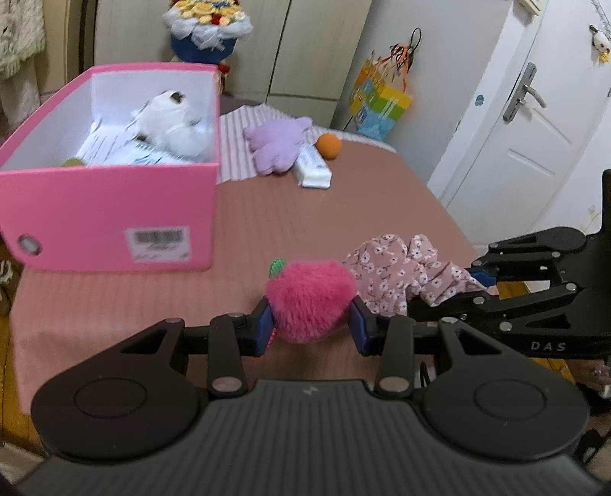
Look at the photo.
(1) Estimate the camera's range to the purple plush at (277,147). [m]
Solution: 0.357 meters.
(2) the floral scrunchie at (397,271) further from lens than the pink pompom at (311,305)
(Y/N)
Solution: Y.
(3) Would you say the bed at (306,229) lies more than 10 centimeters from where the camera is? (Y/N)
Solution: Y.
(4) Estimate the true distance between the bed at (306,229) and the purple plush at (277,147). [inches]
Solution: 4.8 inches.
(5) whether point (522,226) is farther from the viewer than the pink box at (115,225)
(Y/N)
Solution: Y.
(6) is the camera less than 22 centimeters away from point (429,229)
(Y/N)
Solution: N.
